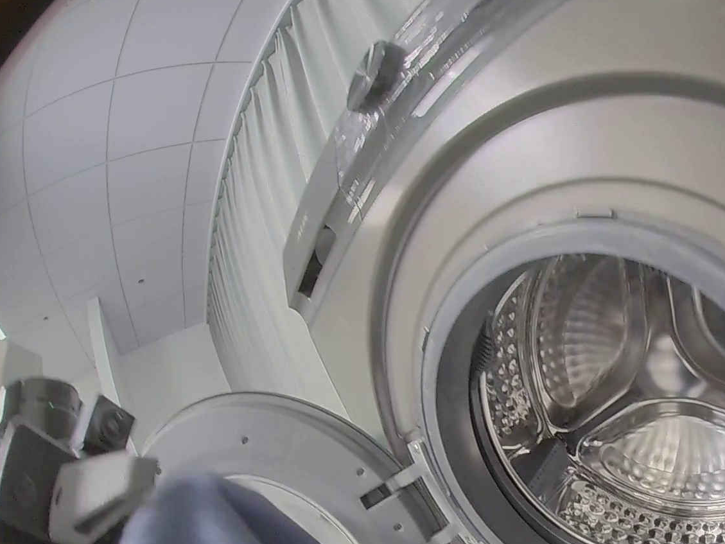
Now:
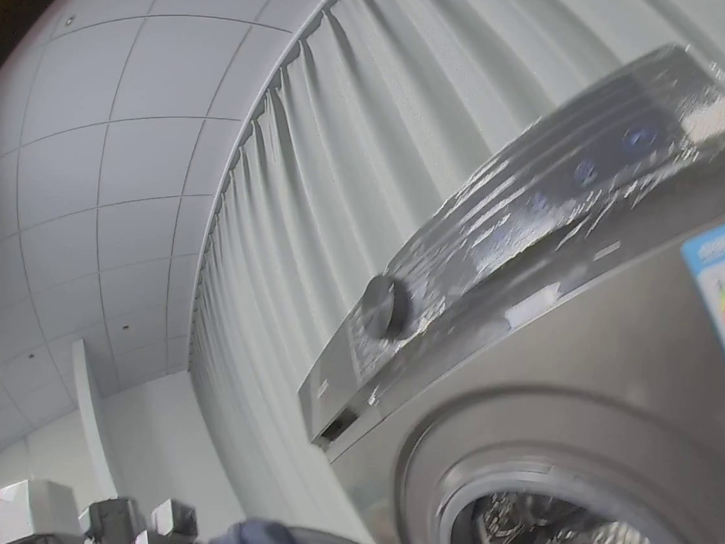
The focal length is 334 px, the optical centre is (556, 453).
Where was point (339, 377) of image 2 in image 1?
[318, 201]
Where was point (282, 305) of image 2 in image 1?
hidden
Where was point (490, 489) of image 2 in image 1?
[492, 273]
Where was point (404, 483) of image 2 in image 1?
[385, 319]
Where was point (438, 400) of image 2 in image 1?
[425, 161]
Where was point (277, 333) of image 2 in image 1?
hidden
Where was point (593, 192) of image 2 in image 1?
out of view
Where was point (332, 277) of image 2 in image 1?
hidden
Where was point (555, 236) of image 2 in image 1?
out of view
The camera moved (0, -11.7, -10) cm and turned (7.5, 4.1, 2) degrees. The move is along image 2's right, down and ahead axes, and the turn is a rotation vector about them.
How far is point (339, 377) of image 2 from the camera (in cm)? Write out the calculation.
Same point in image 1: (318, 201)
Lens distortion: too large to triangulate
Depth ~ 33.4 cm
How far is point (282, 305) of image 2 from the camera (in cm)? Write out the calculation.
Same point in image 1: hidden, so can't triangulate
Depth ~ 116.9 cm
